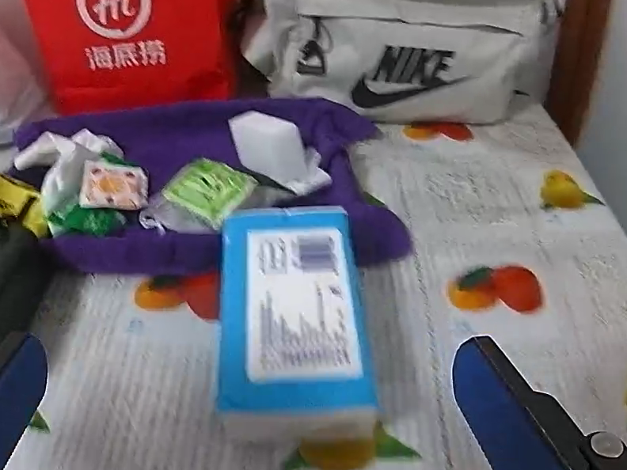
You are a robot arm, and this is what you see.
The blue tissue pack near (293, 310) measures 3.4 inches across.
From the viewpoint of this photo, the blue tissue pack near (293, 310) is 11.4 inches away.
